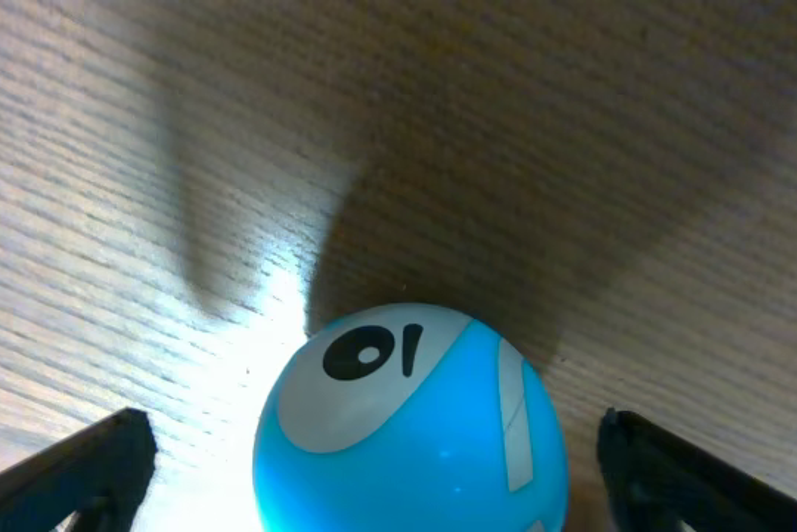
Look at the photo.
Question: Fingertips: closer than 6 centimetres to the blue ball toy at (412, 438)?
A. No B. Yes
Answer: B. Yes

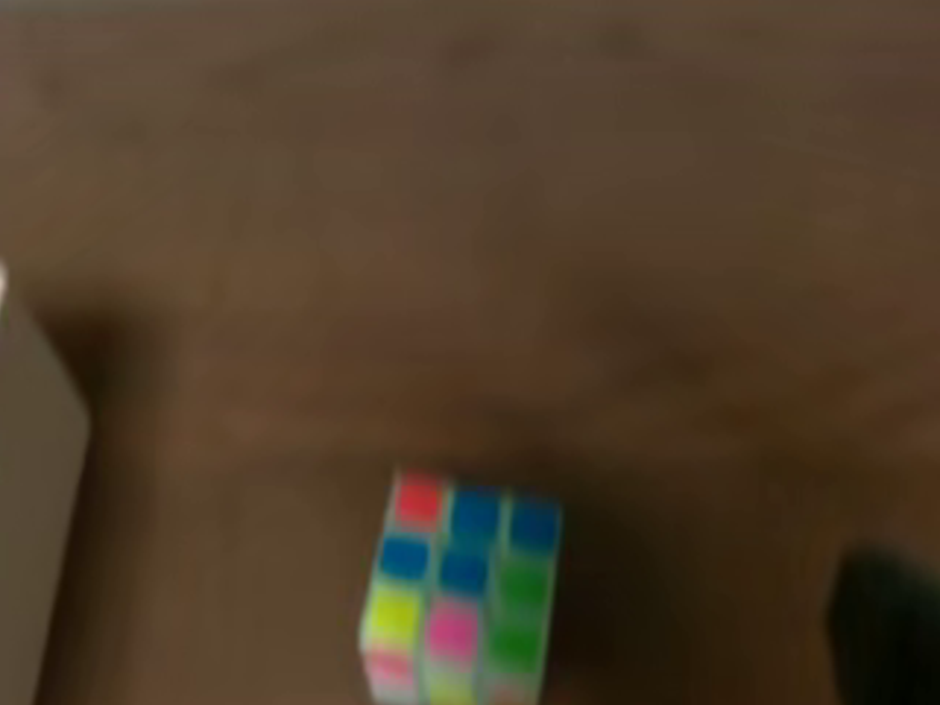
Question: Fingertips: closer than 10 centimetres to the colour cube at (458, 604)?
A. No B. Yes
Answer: A. No

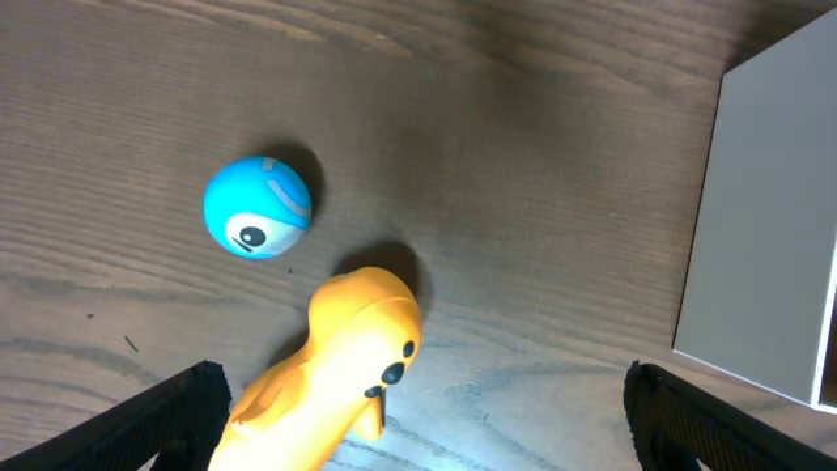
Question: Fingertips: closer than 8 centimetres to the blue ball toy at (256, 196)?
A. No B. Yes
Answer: A. No

